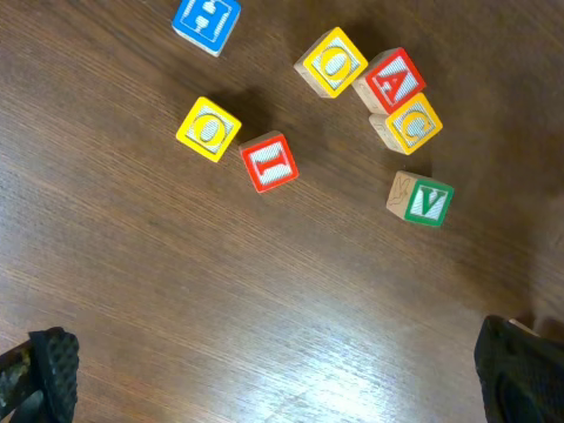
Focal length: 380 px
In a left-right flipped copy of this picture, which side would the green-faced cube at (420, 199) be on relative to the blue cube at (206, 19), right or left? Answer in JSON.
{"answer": "left"}

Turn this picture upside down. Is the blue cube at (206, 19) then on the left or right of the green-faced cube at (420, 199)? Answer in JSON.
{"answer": "right"}

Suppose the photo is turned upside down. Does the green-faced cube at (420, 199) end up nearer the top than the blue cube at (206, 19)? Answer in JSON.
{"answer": "yes"}

